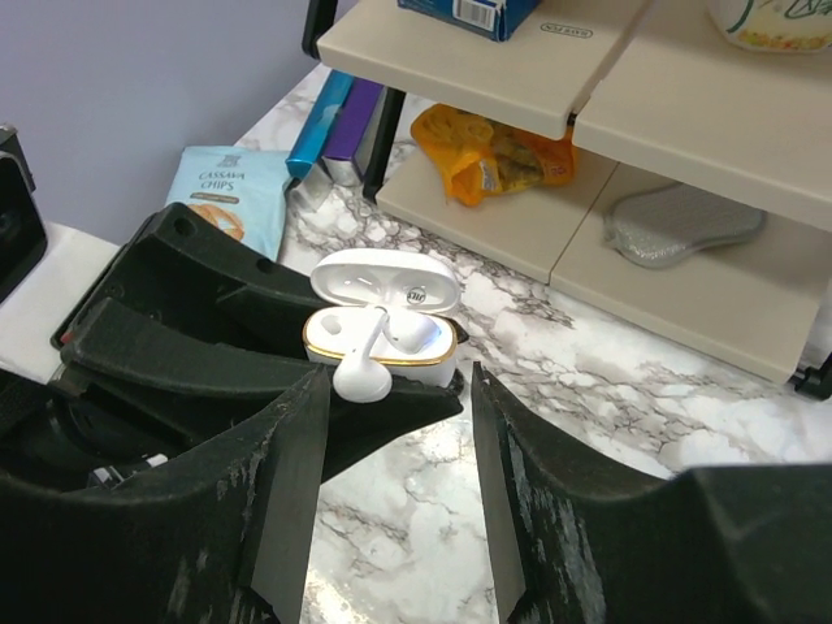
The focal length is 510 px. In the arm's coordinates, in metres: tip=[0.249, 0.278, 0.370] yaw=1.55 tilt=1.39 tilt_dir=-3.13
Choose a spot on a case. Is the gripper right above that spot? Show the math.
Case: at (423, 364)
Spot straight below the gripper: (417, 415)
Error right in the image ≈ 0.004 m
Error up in the image ≈ 0.013 m
Image right, in the arm's axes = (cos(yaw), sin(yaw)) = (cos(1.55), sin(1.55)) = (0.021, 1.000)
Image up, in the arm's axes = (-sin(yaw), cos(yaw)) = (-1.000, 0.021)
Move = error right · image right + error up · image up = 0.004 · (0.021, 1.000) + 0.013 · (-1.000, 0.021) = (-0.013, 0.004) m
New position = tip + move = (0.249, 0.278) + (-0.013, 0.004) = (0.236, 0.282) m
Length of the move = √((-0.013)² + 0.004²) = 0.014 m
Lined up (within 0.02 m)? 0.014 < 0.02, so yes
